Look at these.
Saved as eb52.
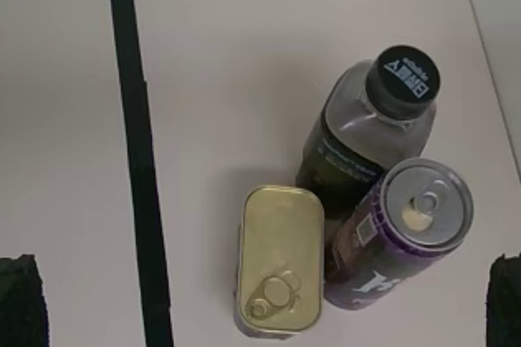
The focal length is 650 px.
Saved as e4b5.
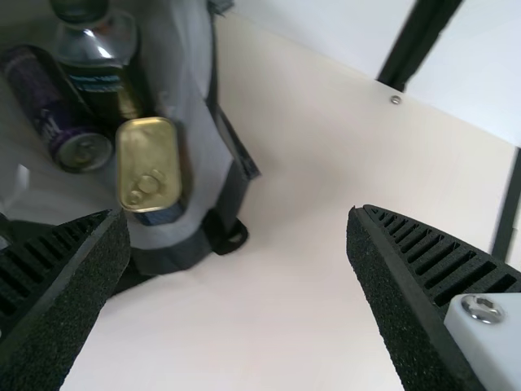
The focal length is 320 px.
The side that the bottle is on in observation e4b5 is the left.
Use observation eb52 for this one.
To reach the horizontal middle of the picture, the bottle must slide left.
